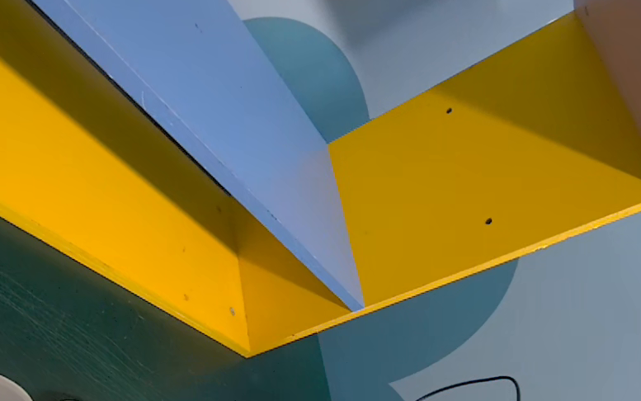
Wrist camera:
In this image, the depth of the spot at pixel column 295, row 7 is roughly 65 centimeters.
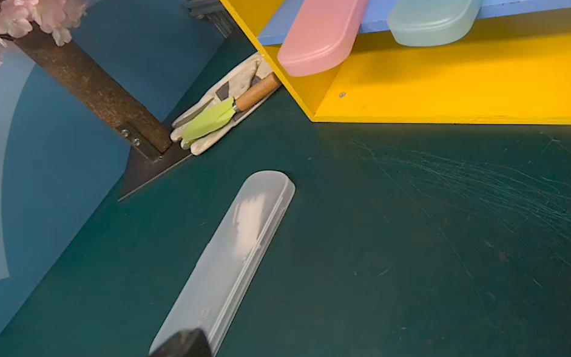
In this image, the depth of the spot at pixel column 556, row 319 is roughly 28 centimeters.
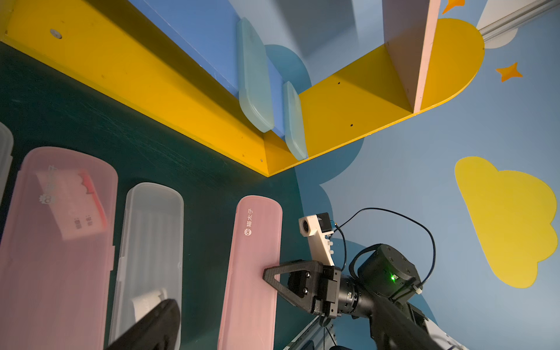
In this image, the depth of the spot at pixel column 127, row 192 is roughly 26 centimeters.
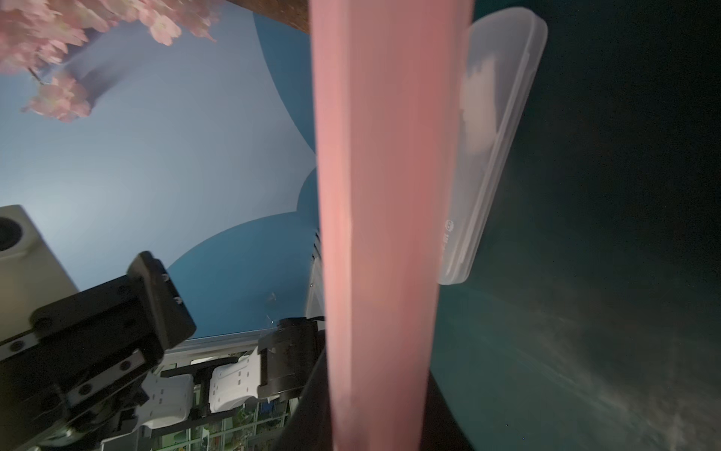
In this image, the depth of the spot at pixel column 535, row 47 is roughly 17 centimeters.
